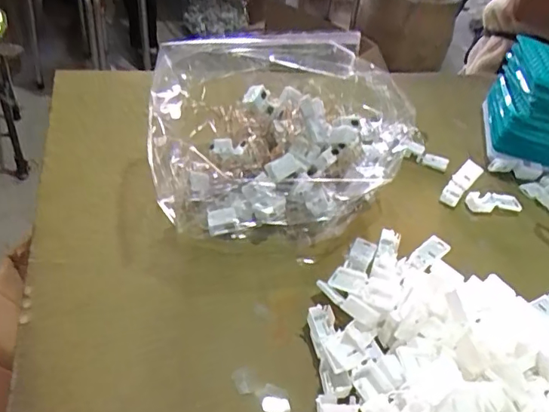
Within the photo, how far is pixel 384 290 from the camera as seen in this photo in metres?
0.392

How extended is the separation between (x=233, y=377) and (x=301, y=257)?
12.8cm

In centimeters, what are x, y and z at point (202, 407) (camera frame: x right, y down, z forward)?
(-4.7, 13.3, 33.5)

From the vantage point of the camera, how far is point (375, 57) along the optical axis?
2023mm

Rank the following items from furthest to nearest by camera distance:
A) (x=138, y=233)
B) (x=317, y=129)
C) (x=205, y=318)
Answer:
(x=317, y=129), (x=138, y=233), (x=205, y=318)

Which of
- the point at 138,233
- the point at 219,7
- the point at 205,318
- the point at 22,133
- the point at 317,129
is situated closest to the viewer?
the point at 205,318

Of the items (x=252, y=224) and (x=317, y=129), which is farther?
(x=317, y=129)

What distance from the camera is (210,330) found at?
14.76 inches

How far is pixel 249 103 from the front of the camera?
50.4 cm

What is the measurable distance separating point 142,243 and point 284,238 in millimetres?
122

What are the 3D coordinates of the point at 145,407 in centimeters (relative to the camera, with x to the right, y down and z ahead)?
(-8.4, 13.1, 33.2)

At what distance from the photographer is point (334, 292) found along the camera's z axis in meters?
0.401

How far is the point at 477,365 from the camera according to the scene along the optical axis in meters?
0.338

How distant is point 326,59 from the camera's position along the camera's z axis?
48.7 cm

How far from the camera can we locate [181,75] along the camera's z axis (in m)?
0.507

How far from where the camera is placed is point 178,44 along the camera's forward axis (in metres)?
0.459

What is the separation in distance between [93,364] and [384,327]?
0.688ft

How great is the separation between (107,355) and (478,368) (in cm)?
25.1

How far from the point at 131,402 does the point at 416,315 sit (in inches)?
8.04

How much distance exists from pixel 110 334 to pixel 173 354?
0.048m

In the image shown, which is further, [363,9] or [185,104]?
[363,9]

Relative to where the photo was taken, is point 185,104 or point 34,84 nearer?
point 185,104

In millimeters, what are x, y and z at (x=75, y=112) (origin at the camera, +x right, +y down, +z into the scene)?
(-197, -92, 504)
